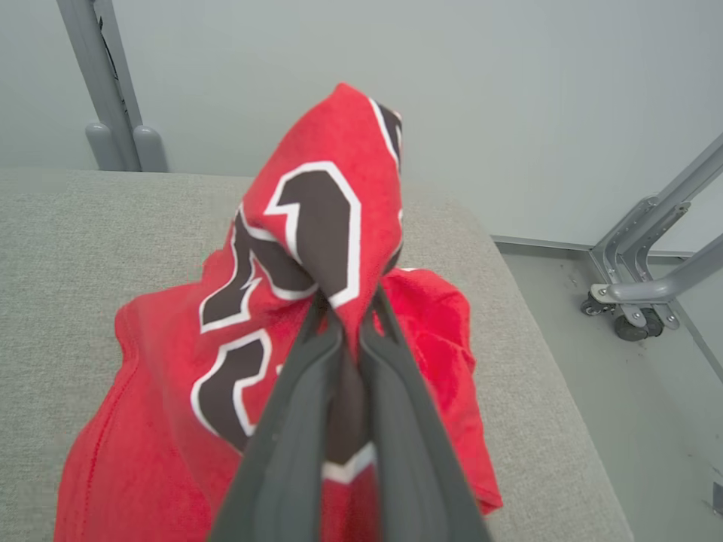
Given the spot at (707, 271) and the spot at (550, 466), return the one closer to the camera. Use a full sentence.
The spot at (707, 271) and the spot at (550, 466) differ in depth, and the closer of them is the spot at (550, 466).

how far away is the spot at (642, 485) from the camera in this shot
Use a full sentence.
The spot at (642, 485) has a depth from the camera of 22.2 inches.

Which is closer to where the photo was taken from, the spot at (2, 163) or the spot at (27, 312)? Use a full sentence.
Of the two, the spot at (2, 163) and the spot at (27, 312), the one nearest the camera is the spot at (27, 312).

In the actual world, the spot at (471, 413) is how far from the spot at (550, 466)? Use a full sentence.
As the crow flies, the spot at (471, 413) to the spot at (550, 466) is 3.3 inches.

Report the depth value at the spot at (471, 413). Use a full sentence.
The spot at (471, 413) lies at roughly 8.5 inches from the camera.

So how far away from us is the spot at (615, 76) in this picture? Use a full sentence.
The spot at (615, 76) appears at a camera distance of 22.5 inches.

